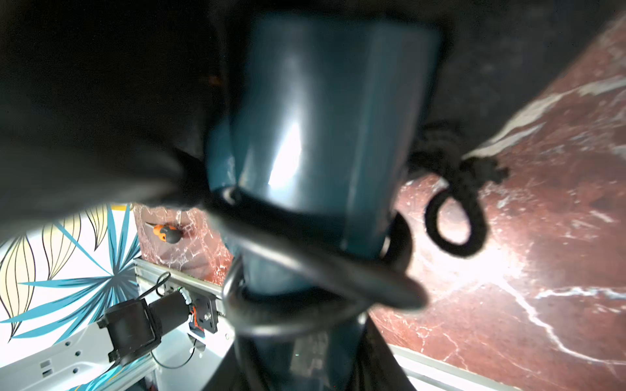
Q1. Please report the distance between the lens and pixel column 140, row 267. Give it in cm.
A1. About 63 cm from the camera.

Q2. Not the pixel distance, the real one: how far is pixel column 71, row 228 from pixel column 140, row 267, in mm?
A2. Roughly 181 mm.

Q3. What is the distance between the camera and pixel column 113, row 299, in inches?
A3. Its depth is about 24 in.

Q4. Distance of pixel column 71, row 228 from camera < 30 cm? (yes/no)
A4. No

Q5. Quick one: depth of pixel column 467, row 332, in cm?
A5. Its depth is about 19 cm.

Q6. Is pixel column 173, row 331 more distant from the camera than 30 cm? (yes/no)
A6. Yes

